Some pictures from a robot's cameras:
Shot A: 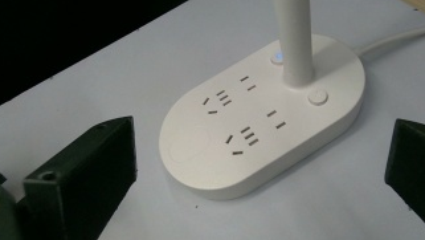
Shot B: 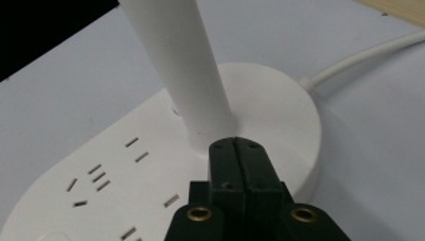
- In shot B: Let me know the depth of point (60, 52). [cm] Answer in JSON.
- {"result_cm": 30.1}
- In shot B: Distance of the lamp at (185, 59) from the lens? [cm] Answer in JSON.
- {"result_cm": 10.9}
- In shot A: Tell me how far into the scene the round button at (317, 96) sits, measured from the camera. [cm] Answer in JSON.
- {"result_cm": 21.8}
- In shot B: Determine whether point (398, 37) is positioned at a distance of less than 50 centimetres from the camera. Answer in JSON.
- {"result": true}
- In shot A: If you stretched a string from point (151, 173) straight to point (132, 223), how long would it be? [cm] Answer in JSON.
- {"result_cm": 4.4}
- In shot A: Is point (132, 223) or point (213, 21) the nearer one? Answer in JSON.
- {"result": "point (132, 223)"}
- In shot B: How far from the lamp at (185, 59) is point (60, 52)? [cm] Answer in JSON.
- {"result_cm": 24.0}
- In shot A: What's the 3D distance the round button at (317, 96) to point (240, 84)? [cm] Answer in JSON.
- {"result_cm": 6.6}
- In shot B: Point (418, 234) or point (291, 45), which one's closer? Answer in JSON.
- {"result": "point (418, 234)"}
